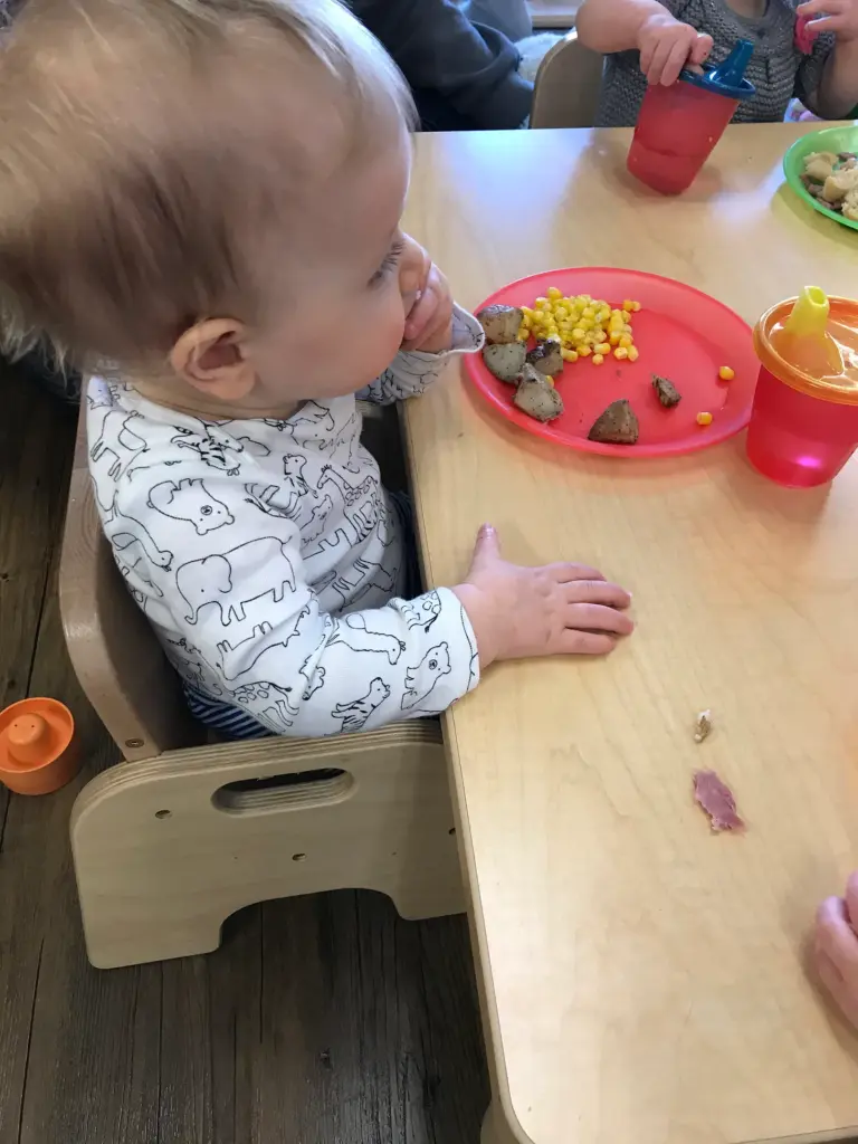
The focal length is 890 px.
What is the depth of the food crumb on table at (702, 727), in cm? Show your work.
Edges: (704, 710), (702, 743)
Actual size ≈ 1.9 cm
Size in the image = √((704 - 702)² + (743 - 710)²) = 33 px
Depth = focal length · actual size / size in the image = 890 · 1.9 / 33 = 51.2 cm
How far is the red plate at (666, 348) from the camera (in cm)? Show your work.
Edges: (464, 359), (750, 413)
Actual size ≈ 24.8 cm
Size in the image = √((750 - 464)² + (413 - 359)²) = 291 px
Depth = focal length · actual size / size in the image = 890 · 24.8 / 291 = 75.8 cm
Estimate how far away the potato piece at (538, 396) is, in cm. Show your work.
Edges: (516, 382), (562, 411)
Actual size ≈ 4.3 cm
Size in the image = √((562 - 516)² + (411 - 382)²) = 54 px
Depth = focal length · actual size / size in the image = 890 · 4.3 / 54 = 70.9 cm
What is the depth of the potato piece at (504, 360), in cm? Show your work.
Edges: (482, 360), (526, 360)
Actual size ≈ 3.6 cm
Size in the image = 526 - 482 = 44 px
Depth = focal length · actual size / size in the image = 890 · 3.6 / 44 = 72.8 cm
